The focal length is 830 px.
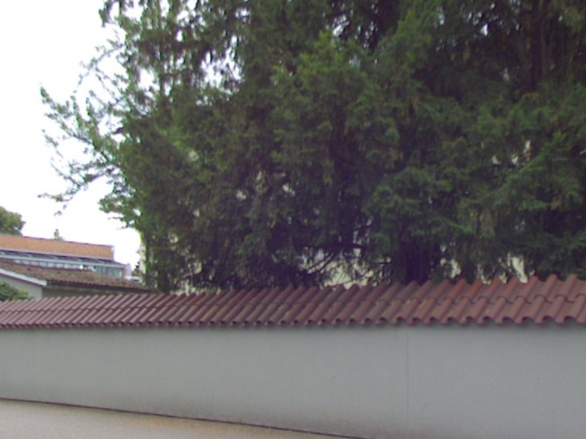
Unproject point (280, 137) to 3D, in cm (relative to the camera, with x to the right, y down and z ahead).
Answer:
(-18, -108, 1156)

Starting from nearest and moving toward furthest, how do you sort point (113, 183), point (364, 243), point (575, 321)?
1. point (575, 321)
2. point (364, 243)
3. point (113, 183)

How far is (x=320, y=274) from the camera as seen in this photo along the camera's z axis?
1329 centimetres

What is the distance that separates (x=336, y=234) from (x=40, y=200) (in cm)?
1369

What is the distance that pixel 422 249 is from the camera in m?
10.7

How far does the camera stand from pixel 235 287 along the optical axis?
44.7 feet

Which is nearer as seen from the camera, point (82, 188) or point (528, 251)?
point (528, 251)

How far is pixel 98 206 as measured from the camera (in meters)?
26.8

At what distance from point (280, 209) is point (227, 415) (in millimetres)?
2770

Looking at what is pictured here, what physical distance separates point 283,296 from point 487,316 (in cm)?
491

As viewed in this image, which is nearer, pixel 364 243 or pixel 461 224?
pixel 461 224

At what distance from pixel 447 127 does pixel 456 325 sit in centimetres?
248

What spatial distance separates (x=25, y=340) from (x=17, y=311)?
967 mm

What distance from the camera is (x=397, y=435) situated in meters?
9.13

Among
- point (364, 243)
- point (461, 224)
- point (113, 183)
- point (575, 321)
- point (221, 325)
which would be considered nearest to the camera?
point (575, 321)

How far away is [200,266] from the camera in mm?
13394

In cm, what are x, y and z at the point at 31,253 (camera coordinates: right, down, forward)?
(-2265, 289, 7161)

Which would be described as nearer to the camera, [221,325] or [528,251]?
[528,251]

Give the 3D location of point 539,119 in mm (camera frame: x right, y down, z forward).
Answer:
(2802, -1088, 9519)

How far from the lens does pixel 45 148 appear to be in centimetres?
2254

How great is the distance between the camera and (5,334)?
1481cm

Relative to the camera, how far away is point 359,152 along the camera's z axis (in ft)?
33.4

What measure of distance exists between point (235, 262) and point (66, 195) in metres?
11.4
